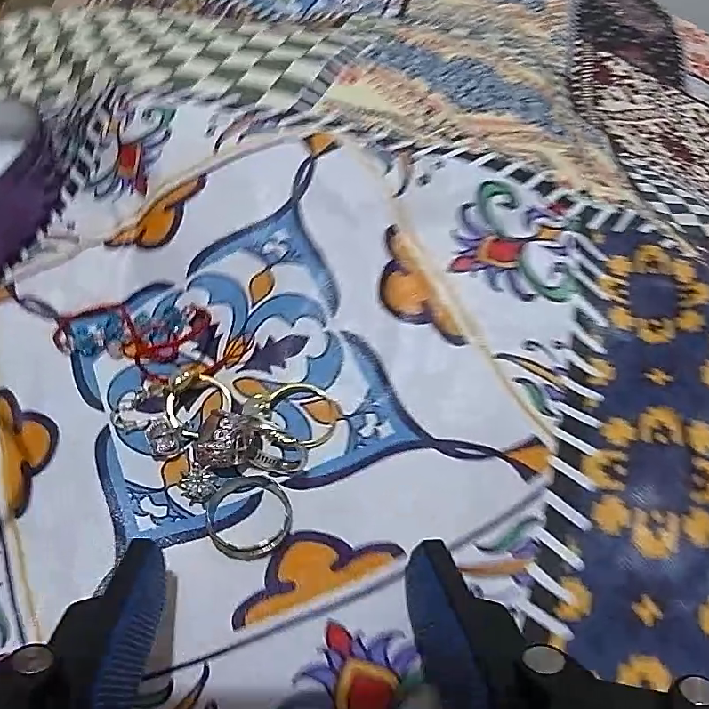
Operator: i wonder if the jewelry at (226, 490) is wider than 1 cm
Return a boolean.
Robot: true
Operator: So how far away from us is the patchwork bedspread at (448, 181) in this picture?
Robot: ~16.7 cm
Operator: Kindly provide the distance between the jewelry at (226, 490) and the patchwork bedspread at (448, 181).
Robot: ~12.4 cm
